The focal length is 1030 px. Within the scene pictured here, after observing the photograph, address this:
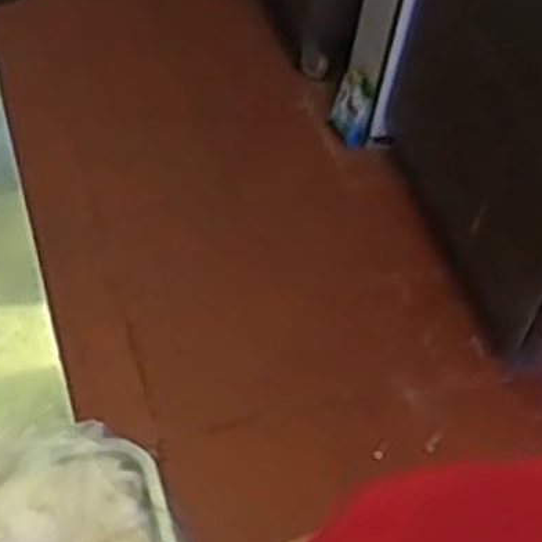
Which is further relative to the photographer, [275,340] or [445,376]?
[275,340]

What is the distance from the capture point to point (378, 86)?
232.3cm

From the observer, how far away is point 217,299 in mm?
2439

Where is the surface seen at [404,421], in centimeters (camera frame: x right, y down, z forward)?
(25.1, 28.3, 194.9)

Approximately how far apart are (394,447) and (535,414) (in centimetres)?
34.6

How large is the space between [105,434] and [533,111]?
1.111 m

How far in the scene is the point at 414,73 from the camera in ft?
5.736

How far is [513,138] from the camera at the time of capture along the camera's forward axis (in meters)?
1.842

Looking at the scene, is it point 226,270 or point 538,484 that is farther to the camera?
point 226,270

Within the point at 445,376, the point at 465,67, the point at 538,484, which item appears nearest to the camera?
the point at 538,484

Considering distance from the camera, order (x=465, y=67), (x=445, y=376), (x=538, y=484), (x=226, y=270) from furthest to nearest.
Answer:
(x=226, y=270), (x=445, y=376), (x=465, y=67), (x=538, y=484)

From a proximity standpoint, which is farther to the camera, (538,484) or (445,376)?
(445,376)

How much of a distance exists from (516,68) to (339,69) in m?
1.022

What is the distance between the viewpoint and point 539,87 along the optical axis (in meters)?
1.638

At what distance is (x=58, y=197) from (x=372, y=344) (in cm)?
77.9

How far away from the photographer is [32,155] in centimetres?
225.1

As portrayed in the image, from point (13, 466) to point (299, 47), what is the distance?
1865 mm

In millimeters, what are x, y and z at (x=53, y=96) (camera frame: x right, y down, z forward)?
(-472, -377, 2245)

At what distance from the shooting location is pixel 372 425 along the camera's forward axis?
76.20 inches

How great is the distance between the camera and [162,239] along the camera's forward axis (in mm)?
2404

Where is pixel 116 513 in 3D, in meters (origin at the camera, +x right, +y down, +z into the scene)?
(-0.122, 0.192, 0.805)

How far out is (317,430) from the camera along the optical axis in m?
2.031

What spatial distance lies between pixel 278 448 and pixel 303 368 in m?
0.446
